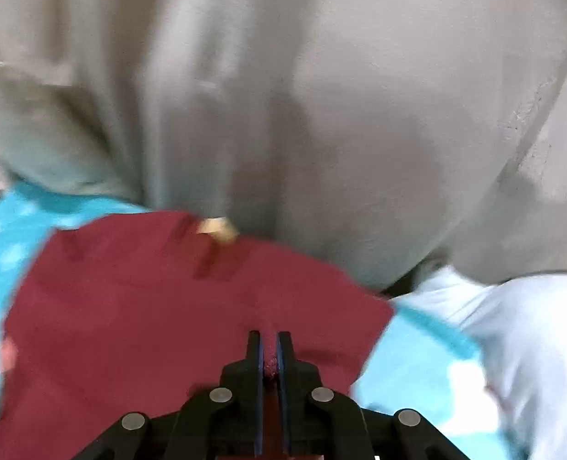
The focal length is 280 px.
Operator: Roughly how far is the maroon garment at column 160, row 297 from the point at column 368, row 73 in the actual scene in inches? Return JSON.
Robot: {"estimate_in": 10.1}
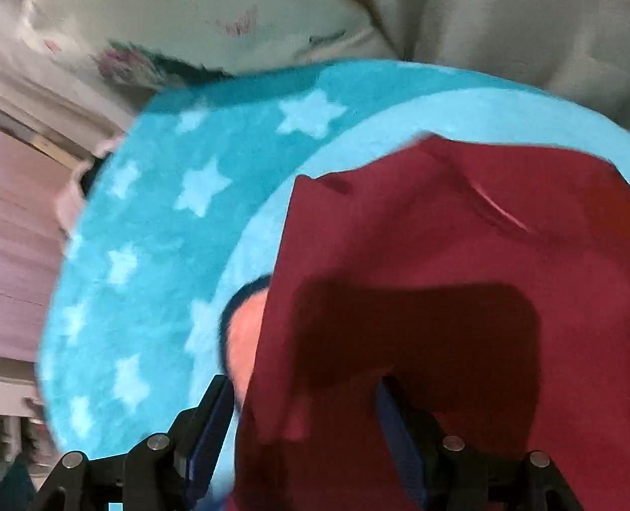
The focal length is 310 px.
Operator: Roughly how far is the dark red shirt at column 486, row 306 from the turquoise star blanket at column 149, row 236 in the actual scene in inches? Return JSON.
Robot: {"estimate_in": 10.0}
